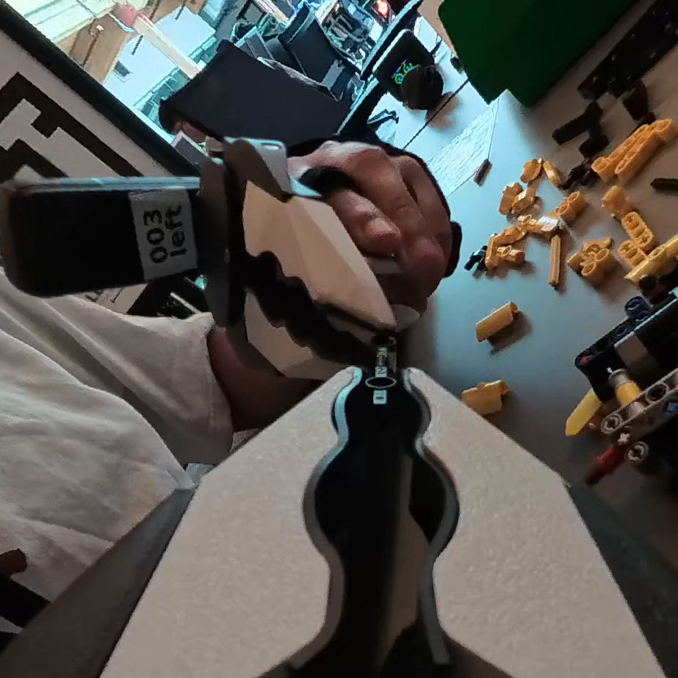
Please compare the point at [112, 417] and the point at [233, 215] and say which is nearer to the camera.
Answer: The point at [233, 215]
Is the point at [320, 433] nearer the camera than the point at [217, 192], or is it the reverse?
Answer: The point at [320, 433]
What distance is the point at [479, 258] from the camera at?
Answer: Approx. 38.7 cm
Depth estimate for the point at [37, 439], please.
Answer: Approx. 34.7 cm
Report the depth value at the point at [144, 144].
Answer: Approx. 74.1 cm
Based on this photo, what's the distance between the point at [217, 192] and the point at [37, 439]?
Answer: Approx. 18.7 cm
